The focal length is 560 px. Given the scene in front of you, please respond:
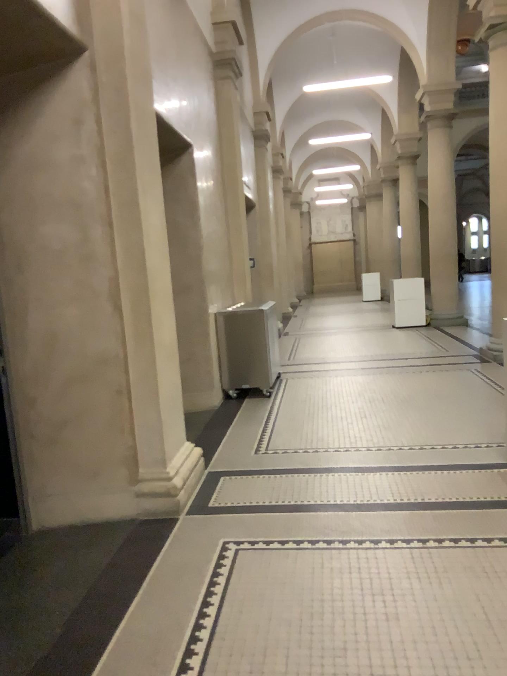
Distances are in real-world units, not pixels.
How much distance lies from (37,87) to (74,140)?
0.33m

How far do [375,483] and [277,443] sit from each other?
1.12m

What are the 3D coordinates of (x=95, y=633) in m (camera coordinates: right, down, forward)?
(-0.66, 1.23, 2.30)

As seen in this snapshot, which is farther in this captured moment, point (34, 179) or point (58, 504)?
point (58, 504)

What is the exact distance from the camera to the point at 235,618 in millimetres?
2328

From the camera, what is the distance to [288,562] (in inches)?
108

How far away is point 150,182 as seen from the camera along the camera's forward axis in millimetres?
3373

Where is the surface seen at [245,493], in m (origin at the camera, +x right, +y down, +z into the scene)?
(-0.06, 1.03, 3.62)

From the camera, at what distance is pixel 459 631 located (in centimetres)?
214

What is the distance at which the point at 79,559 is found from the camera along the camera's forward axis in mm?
2922

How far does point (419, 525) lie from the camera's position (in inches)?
118

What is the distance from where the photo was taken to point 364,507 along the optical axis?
3.28 m

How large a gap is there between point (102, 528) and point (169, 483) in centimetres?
47

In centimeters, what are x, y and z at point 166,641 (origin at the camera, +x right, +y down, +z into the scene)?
(-35, 122, 221)

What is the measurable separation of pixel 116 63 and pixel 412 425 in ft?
11.5

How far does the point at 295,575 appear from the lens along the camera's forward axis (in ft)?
8.58

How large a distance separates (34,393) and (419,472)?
2.51 meters

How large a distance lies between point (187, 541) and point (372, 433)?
6.91ft

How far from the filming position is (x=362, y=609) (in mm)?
2318
